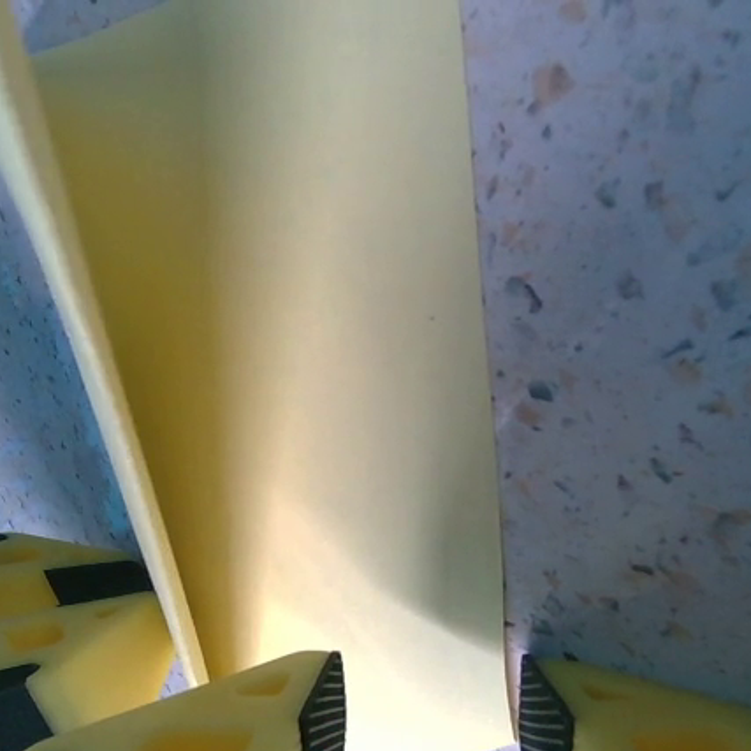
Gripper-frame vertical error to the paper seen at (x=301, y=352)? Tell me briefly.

Roughly 38 mm up.

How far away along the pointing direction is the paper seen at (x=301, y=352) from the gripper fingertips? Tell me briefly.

25 mm ahead.

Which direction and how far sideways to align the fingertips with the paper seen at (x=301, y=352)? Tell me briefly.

It's 19 mm to the left.

